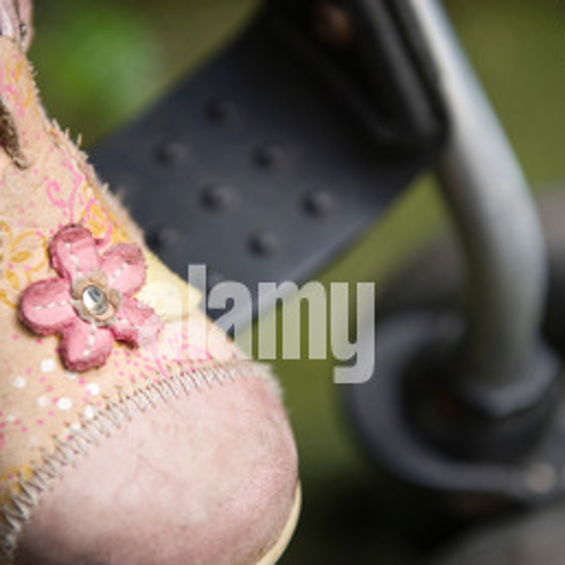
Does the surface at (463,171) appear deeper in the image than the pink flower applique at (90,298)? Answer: Yes
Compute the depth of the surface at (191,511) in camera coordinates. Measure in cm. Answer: 30.5 centimetres
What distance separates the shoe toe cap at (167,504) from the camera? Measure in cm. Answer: 30.4 centimetres
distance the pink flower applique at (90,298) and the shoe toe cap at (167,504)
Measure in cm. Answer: 4.1 centimetres
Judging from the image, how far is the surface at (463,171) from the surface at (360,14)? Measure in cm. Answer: 4.4 centimetres
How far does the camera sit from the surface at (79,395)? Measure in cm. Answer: 30.8 centimetres
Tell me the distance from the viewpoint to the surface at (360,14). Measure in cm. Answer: 38.1 centimetres
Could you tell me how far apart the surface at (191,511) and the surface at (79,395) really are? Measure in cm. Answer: 3.0 centimetres
